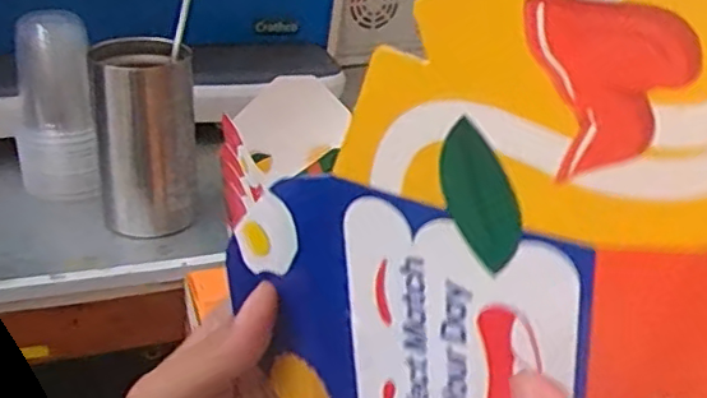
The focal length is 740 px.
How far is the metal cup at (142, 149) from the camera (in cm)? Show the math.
Edges: (138, 36), (151, 238)
Actual size ≈ 18.0 cm
Apparent size = √((151 - 138)² + (238 - 36)²) = 202 px
Distance from the camera = focal length · actual size / apparent size = 740 · 18.0 / 202 = 65.9 cm
